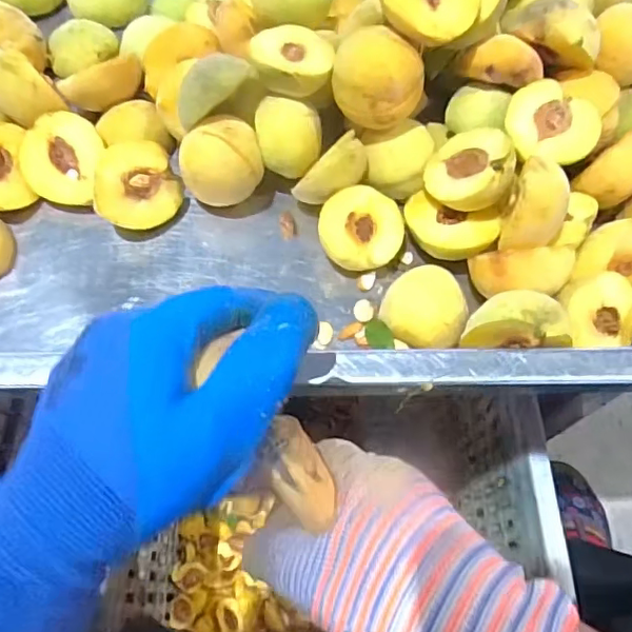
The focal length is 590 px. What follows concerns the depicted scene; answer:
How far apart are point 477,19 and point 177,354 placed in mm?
305

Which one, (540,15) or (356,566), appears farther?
(540,15)

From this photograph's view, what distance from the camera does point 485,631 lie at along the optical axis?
0.645 feet

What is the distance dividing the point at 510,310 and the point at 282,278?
15.2 cm

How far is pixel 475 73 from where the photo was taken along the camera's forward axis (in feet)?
1.276

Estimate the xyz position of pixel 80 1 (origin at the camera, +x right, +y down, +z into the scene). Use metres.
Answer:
(-0.192, -0.257, 0.480)

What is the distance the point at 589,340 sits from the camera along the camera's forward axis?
0.352 metres

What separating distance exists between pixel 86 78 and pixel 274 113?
0.142 meters

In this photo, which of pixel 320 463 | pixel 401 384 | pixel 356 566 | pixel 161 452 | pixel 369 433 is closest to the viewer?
pixel 161 452

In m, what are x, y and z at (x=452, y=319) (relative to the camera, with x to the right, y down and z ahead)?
(0.083, 0.002, 0.358)

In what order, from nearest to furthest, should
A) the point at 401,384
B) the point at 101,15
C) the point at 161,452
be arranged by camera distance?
1. the point at 161,452
2. the point at 401,384
3. the point at 101,15

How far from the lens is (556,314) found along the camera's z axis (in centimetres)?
32.6

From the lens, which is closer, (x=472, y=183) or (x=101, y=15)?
(x=472, y=183)

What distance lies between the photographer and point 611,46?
412 mm

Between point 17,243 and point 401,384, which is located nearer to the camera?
point 401,384

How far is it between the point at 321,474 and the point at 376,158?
0.845ft

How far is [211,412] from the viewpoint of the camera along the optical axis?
194 mm

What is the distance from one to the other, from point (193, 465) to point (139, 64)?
0.343 m

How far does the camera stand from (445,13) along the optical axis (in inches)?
14.28

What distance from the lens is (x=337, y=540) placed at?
0.222 m

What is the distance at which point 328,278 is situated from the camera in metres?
0.401

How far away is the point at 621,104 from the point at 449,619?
0.371 meters

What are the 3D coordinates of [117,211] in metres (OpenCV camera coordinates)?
(-0.130, -0.069, 0.385)
